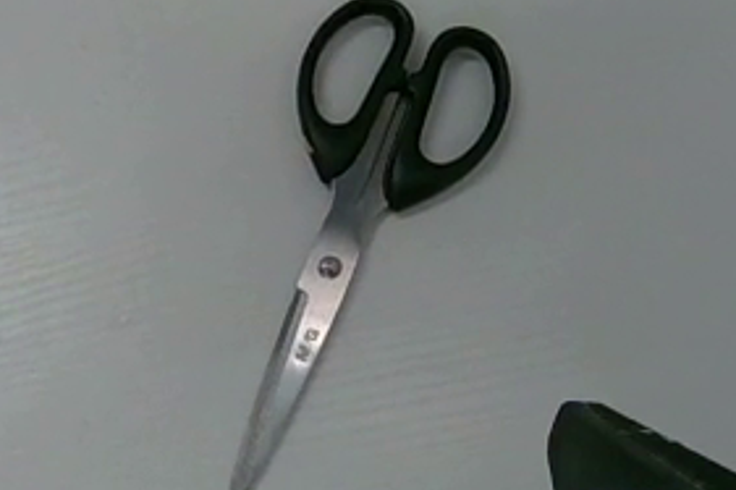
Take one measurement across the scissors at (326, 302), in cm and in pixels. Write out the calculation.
Actual span ≈ 12.9 cm
Endpoints: (266, 468), (411, 69)
Span in the image = √((411 - 266)² + (468 - 69)²) = 425 px
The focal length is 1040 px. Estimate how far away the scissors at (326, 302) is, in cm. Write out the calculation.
Depth = focal length × actual span / span in the image = 1040 × 12.9 / 425 = 31.6 cm
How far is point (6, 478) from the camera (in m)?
0.300
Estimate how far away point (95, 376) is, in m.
0.306
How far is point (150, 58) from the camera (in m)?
0.327
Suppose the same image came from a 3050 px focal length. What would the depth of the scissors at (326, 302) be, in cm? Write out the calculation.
Depth = focal length × actual span / span in the image = 3050 × 12.9 / 425 = 92.6 cm
